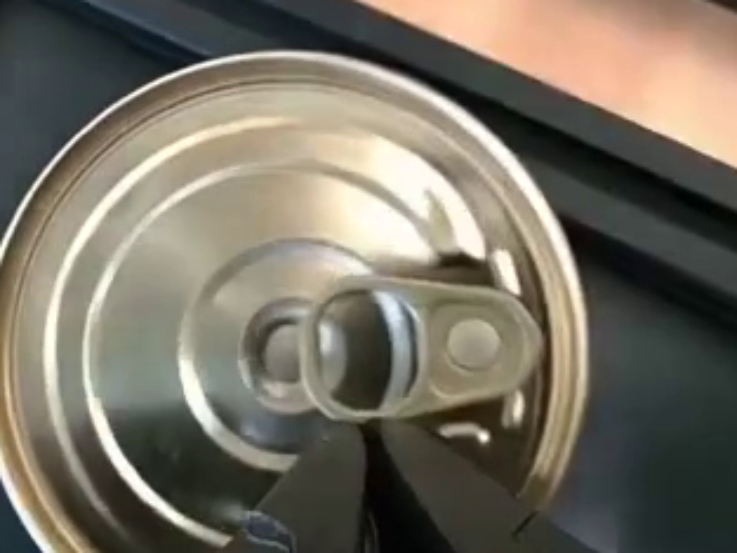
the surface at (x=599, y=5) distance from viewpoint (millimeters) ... 149
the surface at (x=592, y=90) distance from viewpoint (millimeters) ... 148
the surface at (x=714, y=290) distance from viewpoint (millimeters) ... 137
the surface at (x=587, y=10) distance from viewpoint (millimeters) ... 149
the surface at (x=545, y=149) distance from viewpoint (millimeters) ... 136
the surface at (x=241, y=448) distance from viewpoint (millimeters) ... 116
